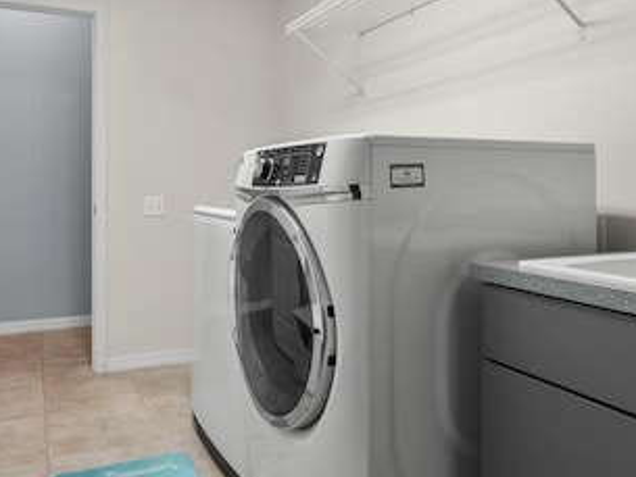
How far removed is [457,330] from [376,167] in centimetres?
44

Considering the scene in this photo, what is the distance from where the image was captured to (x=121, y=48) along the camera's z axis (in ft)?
9.95

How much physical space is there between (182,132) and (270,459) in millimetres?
2167

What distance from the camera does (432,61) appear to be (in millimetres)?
2260

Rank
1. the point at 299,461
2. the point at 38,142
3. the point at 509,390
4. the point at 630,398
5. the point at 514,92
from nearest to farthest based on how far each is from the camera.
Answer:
the point at 630,398
the point at 509,390
the point at 299,461
the point at 514,92
the point at 38,142

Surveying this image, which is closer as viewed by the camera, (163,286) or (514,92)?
(514,92)

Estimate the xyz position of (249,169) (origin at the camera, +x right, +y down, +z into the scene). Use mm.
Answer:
(-209, -209, 1647)

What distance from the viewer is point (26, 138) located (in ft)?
12.5

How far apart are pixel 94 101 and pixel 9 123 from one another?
118 centimetres

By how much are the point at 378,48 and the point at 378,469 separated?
1897mm

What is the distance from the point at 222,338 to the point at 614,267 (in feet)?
4.18

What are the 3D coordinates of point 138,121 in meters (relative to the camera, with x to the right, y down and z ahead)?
(-1.05, -0.68, 3.13)

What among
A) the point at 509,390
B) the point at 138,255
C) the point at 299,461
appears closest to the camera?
the point at 509,390

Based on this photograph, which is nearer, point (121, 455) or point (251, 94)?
point (121, 455)

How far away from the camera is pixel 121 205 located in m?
3.13

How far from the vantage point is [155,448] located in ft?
7.49

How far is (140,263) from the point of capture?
322cm

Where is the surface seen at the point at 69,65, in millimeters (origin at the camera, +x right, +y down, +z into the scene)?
(-1828, -1273, 3863)

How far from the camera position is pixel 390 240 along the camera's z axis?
1.27 meters

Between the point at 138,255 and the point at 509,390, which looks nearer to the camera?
the point at 509,390

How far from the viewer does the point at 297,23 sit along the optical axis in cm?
247

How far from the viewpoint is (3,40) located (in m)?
3.61

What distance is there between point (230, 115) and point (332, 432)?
2448mm
